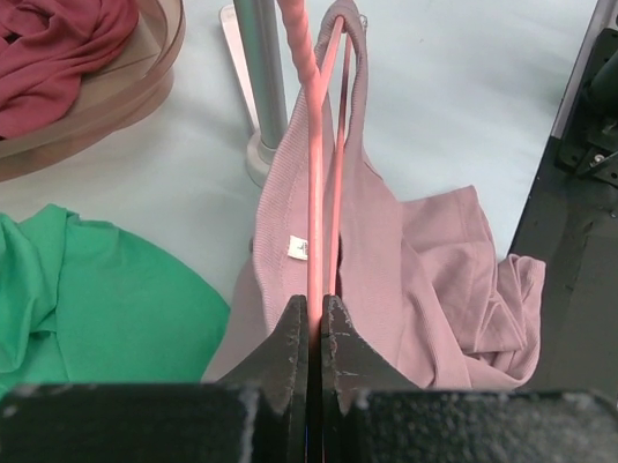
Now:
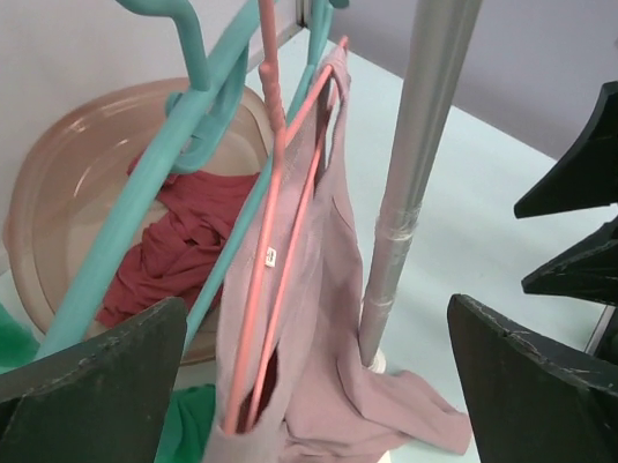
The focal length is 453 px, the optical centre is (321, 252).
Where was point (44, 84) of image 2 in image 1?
out of view
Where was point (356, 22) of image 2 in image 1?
out of view
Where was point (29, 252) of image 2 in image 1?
out of view
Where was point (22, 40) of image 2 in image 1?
out of view
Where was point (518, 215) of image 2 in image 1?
out of view
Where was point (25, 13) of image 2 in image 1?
out of view
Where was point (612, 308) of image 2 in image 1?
[586, 56]
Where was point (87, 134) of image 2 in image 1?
out of view
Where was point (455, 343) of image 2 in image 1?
on the gripper
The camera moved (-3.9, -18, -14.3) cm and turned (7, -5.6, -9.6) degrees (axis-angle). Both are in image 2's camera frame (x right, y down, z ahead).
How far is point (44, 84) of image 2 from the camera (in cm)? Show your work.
In image 1: out of view, so can't triangulate
Depth ≈ 56.4 cm
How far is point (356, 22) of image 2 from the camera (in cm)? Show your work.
In image 1: out of view, so can't triangulate
Depth ≈ 86.0 cm
